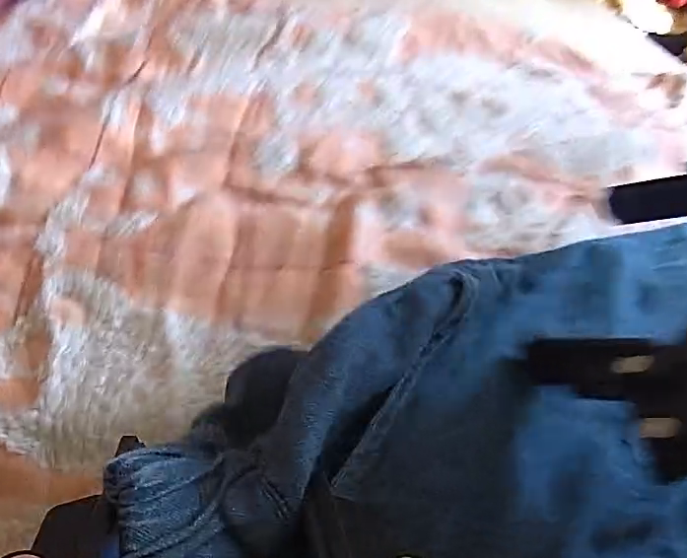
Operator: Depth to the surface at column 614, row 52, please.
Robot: 26.9 inches
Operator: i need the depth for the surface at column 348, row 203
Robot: 10.4 inches
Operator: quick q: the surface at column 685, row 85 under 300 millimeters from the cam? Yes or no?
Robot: No
